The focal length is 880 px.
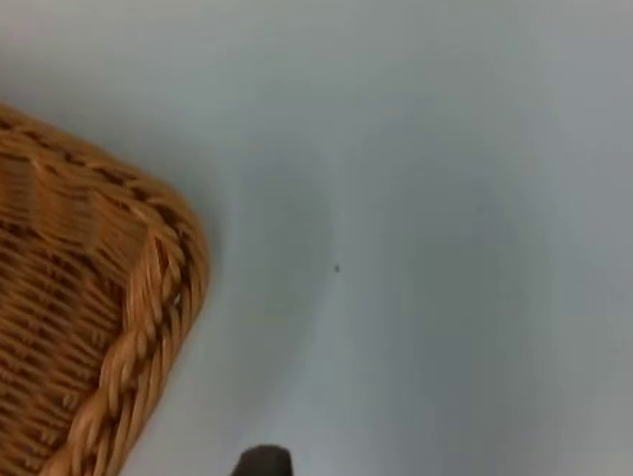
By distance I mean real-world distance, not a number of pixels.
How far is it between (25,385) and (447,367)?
162 mm

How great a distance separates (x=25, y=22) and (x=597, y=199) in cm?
25.2

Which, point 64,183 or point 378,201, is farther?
point 378,201

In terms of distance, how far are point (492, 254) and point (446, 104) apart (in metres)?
0.07

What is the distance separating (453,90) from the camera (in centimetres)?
36.7

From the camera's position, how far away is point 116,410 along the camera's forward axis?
28.7 centimetres

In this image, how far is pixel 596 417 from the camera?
13.08 inches

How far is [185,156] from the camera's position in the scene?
36.7 cm

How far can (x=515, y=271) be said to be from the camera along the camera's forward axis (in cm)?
34.7

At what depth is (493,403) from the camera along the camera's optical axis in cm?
33.6

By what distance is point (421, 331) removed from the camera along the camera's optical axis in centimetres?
34.4

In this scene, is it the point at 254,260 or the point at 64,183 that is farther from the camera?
the point at 254,260

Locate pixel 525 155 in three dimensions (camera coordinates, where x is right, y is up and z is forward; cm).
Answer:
(8.5, 3.4, 35.9)

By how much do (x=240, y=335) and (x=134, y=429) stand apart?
0.227ft

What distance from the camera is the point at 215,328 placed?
349 mm

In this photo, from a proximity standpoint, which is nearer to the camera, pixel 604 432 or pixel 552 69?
pixel 604 432

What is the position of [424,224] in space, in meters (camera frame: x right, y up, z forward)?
(0.044, 0.006, 0.354)
